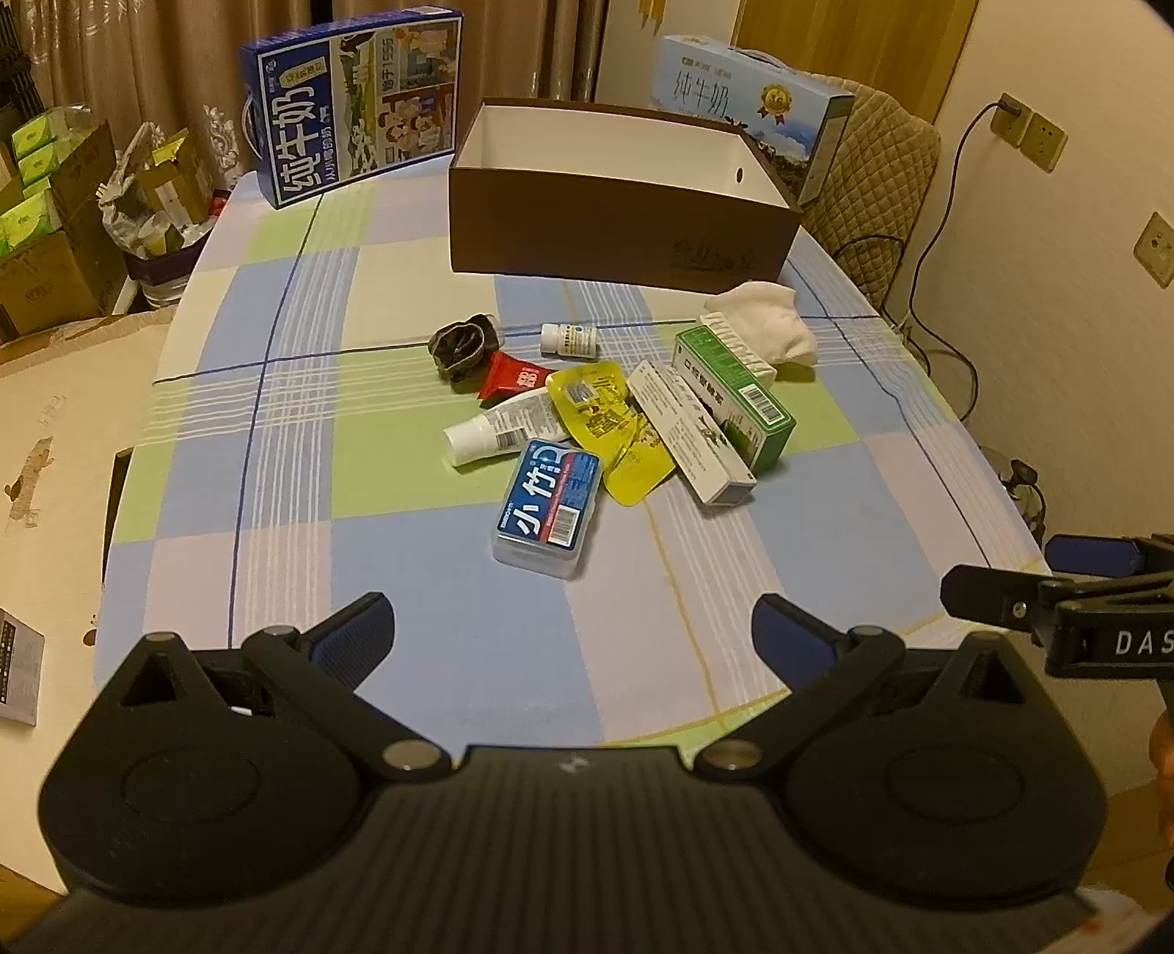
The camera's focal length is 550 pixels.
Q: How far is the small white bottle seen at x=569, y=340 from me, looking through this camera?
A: 45.6 centimetres
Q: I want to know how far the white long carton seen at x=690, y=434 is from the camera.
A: 38.6 centimetres
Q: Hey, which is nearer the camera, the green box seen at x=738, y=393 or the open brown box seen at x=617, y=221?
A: The green box
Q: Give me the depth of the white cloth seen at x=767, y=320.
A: 45.9 centimetres
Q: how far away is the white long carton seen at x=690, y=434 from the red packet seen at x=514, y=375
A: 14.3 centimetres
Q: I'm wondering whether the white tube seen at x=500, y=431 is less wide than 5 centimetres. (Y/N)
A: Y
